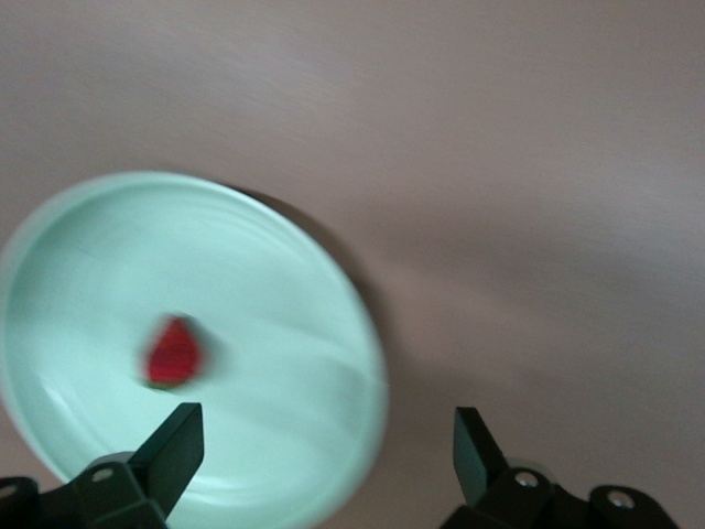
Which side of the red strawberry at column 174, row 358 do I put my fingers on to slide it farther from the gripper, right or left, in the camera view? Format: JSON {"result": "right"}
Suppose the red strawberry at column 174, row 358 is slid to the right in the camera's view while the gripper stays still. Relative to the gripper, is the red strawberry at column 174, row 358 moving away from it or toward it? Format: JSON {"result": "toward it"}
